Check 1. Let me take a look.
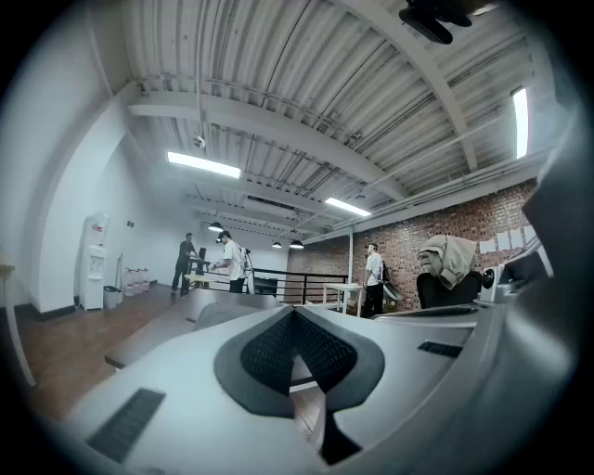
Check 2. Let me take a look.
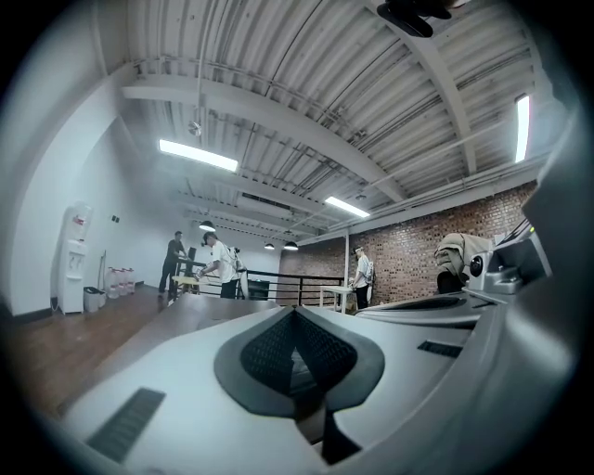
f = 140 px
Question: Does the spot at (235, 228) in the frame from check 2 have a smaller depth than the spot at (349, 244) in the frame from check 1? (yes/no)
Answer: no

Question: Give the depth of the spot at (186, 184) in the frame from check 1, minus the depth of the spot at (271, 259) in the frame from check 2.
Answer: -2.47 m

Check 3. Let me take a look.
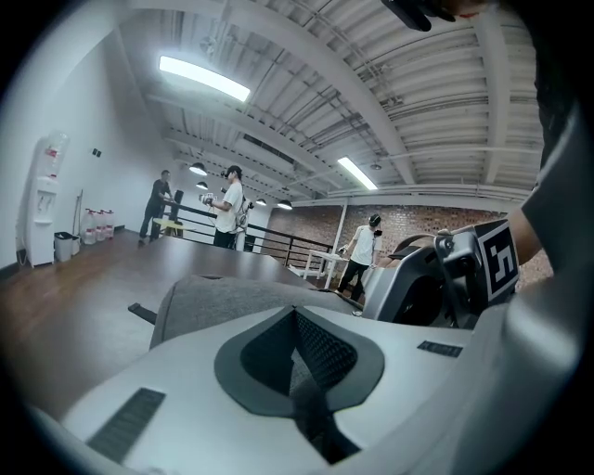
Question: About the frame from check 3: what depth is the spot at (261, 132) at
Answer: around 2.45 m

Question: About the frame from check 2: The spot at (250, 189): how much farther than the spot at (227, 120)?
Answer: around 1.48 m

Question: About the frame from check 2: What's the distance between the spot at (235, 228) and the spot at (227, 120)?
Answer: around 4.46 m

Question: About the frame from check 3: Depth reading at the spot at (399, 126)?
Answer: around 1.56 m

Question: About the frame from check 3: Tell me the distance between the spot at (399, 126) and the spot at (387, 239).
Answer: around 2.57 m

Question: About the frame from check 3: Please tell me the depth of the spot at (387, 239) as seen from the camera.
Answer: around 3.19 m

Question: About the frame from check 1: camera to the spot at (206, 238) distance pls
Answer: around 5.47 m

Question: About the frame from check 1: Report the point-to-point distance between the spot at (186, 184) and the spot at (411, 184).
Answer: around 6.05 m

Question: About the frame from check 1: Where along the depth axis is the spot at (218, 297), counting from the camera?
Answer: around 1.10 m

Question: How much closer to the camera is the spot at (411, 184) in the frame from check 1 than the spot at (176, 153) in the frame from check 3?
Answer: 1.28 m

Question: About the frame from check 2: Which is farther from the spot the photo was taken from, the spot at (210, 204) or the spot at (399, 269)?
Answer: the spot at (210, 204)

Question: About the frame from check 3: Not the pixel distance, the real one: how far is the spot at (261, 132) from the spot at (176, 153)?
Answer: around 4.16 m

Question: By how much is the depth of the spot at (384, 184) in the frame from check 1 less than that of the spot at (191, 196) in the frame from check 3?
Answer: 2.40 m

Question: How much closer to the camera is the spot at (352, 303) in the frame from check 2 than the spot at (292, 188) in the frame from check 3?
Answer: 1.45 m

